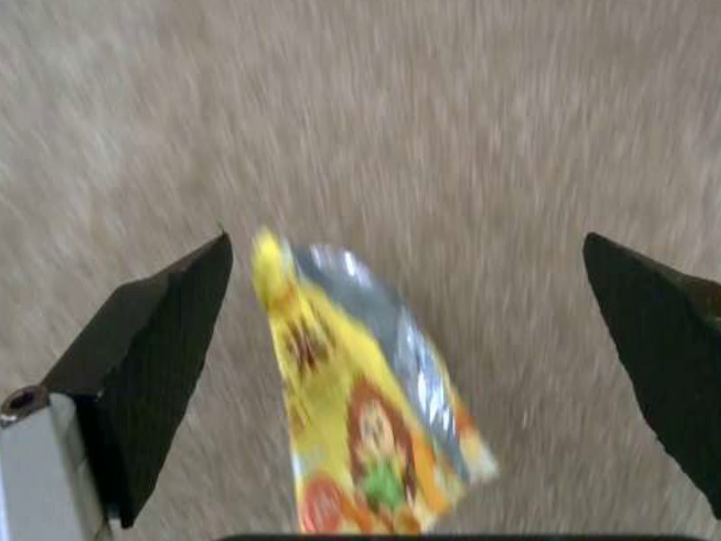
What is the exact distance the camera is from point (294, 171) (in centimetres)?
23.7

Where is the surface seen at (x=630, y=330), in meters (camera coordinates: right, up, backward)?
(0.065, -0.011, -0.102)

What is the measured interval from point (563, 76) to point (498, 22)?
0.045 metres

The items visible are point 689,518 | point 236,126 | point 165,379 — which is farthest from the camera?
point 236,126

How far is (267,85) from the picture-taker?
0.252 metres

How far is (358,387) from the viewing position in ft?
0.595

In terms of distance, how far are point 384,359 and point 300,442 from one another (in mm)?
43

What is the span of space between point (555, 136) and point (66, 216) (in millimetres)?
271

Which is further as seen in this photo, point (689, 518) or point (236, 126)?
point (236, 126)

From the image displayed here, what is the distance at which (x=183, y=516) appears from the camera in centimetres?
20.0

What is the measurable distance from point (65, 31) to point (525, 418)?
0.319 m

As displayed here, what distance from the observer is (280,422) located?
0.207 m

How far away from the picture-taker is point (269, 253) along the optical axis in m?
0.193

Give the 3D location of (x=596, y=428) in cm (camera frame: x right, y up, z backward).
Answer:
(10.8, -5.4, -19.5)

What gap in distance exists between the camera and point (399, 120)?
9.48 inches

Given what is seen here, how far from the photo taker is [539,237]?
218 millimetres

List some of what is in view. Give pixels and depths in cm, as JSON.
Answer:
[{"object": "yellow wrapper", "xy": [374, 403], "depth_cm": 18.0}]

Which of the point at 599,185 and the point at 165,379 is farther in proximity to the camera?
the point at 599,185
